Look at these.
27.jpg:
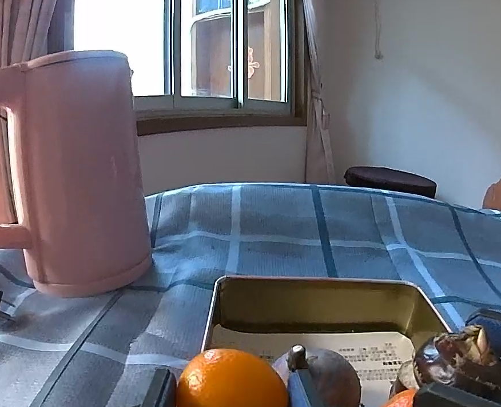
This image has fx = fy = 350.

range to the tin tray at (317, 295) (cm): 24.4
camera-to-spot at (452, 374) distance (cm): 9.0
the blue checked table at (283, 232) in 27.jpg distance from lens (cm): 40.9
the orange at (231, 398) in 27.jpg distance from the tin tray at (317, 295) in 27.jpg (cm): 15.7
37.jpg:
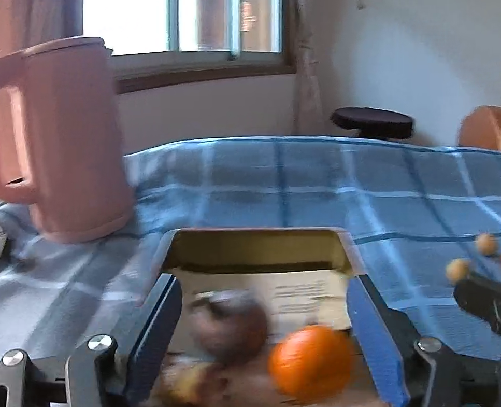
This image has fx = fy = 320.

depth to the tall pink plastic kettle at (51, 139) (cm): 28.8
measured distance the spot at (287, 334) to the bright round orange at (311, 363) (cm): 6.5
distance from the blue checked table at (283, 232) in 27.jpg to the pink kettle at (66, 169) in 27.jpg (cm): 24.7
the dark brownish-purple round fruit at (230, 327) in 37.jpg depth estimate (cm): 17.7
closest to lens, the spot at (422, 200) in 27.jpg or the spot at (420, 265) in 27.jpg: spot at (420, 265) in 27.jpg
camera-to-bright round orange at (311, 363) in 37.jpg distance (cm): 15.2
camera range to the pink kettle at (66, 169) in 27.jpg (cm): 27.7
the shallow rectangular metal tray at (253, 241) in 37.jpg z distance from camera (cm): 27.5
